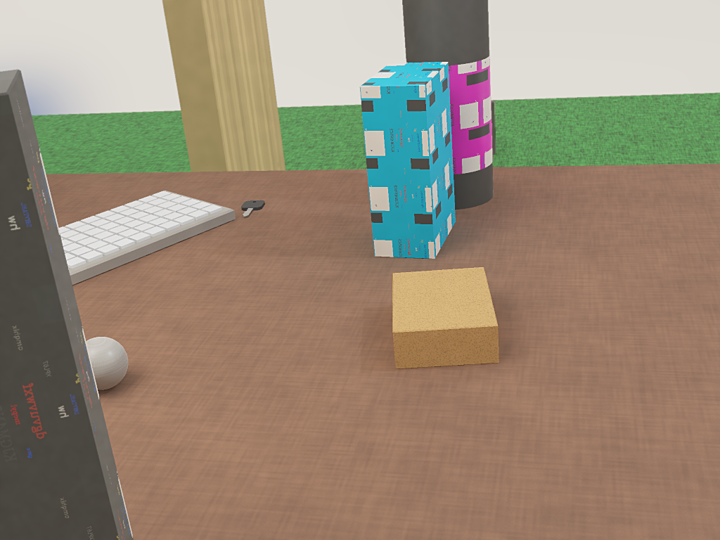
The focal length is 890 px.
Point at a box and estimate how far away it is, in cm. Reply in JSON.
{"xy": [444, 318], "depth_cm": 66.2}
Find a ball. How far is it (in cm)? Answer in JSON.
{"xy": [107, 361], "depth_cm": 65.3}
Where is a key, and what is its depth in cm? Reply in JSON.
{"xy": [252, 207], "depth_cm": 101.6}
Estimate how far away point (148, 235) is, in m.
0.922
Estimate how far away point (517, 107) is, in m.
4.894
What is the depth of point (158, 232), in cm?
93.0
